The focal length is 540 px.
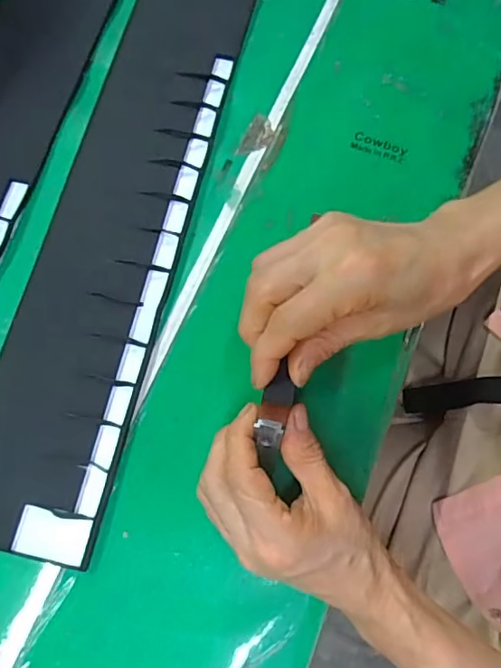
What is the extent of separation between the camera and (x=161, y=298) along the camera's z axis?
0.368 meters

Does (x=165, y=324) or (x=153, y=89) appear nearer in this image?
(x=165, y=324)

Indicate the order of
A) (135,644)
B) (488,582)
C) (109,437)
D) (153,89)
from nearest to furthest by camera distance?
(135,644) < (109,437) < (488,582) < (153,89)

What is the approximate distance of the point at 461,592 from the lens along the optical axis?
396 mm

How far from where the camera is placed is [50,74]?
458 mm

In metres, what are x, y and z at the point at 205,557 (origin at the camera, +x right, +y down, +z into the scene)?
(-0.027, 0.132, 0.312)

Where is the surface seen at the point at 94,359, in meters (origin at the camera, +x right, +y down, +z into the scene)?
(-0.102, 0.017, 0.348)

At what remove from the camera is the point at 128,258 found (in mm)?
377

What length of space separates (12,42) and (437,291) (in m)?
0.409

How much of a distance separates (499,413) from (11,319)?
0.369m

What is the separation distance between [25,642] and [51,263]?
0.779 feet

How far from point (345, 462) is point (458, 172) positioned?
237mm

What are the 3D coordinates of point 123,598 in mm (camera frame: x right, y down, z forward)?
(-73, 153, 301)

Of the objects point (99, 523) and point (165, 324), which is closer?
point (99, 523)

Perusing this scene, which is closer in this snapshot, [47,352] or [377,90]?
[47,352]

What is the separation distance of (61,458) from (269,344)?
0.162 metres

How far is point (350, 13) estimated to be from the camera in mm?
470

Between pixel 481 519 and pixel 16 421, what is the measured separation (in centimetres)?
32.4

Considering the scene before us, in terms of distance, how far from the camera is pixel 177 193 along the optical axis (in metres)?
0.396

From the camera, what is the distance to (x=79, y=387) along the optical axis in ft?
1.121

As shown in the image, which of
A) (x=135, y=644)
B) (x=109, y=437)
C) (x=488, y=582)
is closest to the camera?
(x=135, y=644)

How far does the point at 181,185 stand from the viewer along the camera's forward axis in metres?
0.400

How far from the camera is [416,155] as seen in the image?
1.381ft
